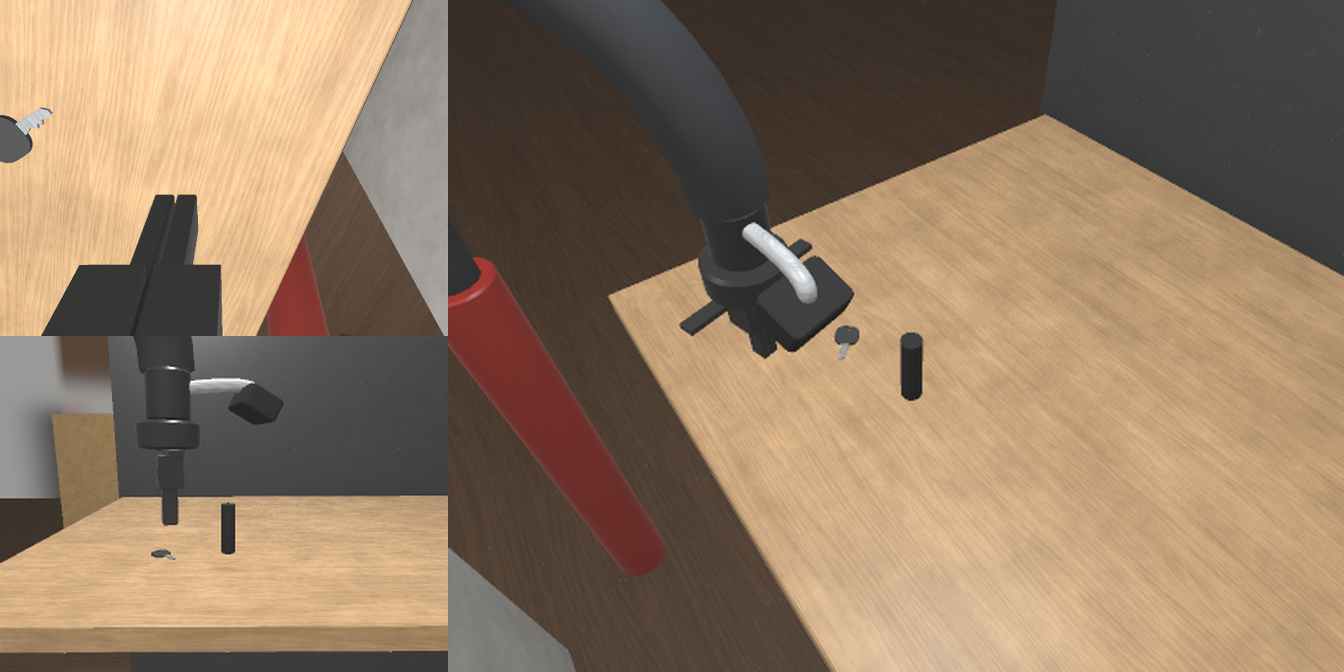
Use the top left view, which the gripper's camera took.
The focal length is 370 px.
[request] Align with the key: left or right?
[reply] Left for the key.
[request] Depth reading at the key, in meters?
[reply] Around 0.208 m.
